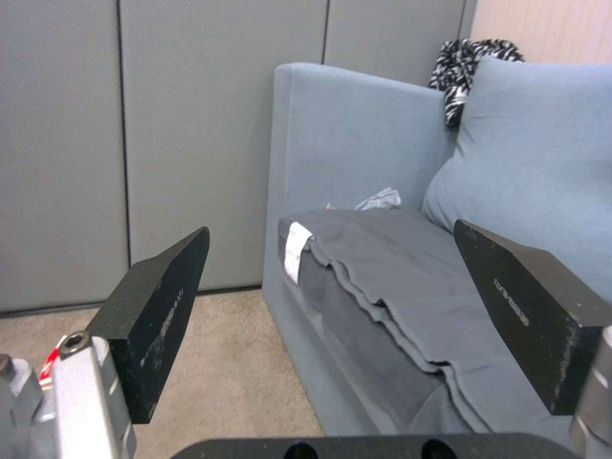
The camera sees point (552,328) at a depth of 3.2in.
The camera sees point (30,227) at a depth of 31.5in.
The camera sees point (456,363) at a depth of 13.9in.
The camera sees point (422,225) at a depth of 31.3in.
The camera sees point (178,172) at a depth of 35.5in.
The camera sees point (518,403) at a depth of 12.4in.
